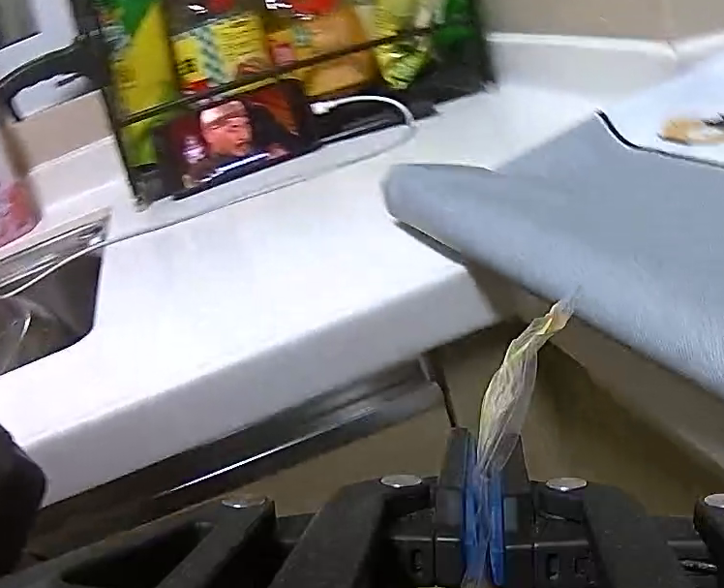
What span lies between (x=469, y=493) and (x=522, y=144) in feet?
1.653

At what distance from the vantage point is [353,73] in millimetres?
746

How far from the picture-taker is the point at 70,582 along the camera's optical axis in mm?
70

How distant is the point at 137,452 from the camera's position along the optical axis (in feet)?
1.197

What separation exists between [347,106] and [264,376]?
17.42 inches

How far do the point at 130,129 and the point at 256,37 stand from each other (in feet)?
0.527

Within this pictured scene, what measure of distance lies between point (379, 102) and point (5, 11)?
1.868 feet

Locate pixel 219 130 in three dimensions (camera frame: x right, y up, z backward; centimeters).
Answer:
(-14.8, 16.3, -71.2)

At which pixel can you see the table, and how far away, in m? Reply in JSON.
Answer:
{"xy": [260, 301], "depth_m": 0.422}

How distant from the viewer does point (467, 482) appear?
0.104m

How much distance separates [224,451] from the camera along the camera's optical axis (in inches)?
15.32

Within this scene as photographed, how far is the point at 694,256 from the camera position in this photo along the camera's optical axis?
0.290 metres

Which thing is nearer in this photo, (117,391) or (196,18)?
(117,391)

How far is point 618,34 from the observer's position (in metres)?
0.572

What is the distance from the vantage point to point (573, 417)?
16.66 inches

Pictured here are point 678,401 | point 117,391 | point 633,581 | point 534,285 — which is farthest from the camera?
point 117,391

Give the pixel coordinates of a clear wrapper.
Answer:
(517,379)

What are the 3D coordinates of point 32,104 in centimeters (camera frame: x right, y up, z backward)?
(-43.9, 23.9, -85.4)

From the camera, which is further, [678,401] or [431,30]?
[431,30]
